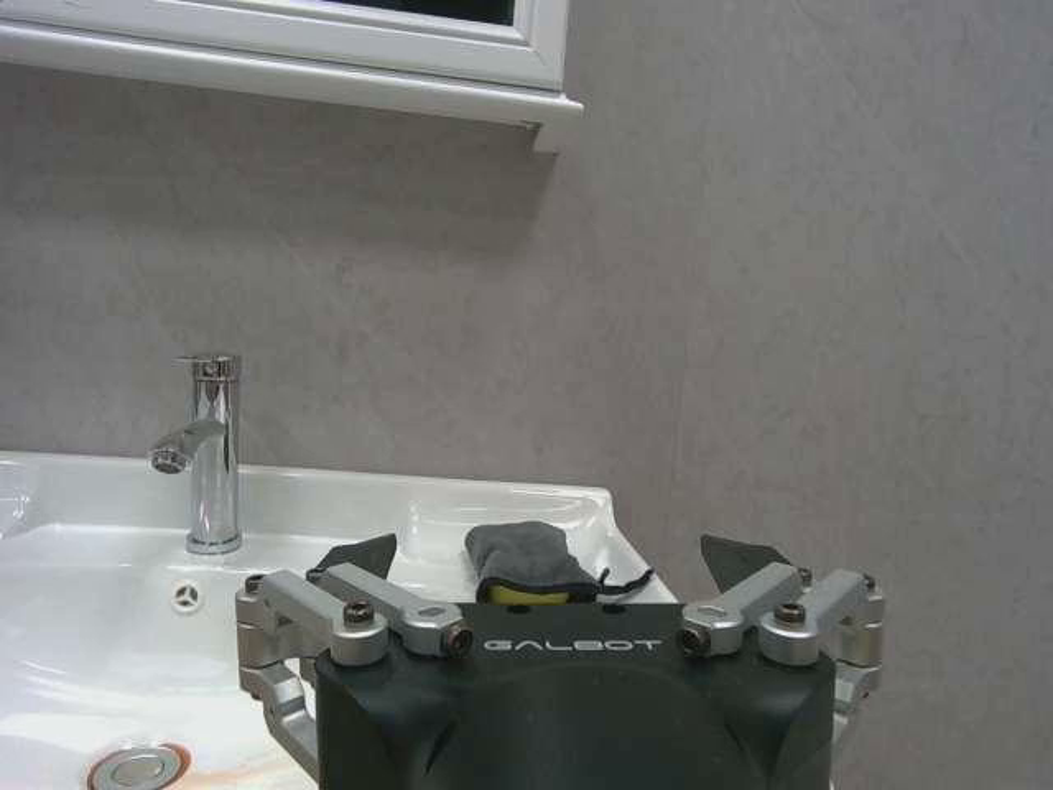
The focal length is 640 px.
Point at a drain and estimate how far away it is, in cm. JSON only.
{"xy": [155, 766], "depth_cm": 49.9}
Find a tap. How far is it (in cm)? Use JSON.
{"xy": [218, 395], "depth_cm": 59.6}
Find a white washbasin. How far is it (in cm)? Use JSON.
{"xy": [115, 662], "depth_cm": 55.8}
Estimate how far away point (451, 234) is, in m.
0.698
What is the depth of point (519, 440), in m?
0.727
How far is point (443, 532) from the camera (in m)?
0.672
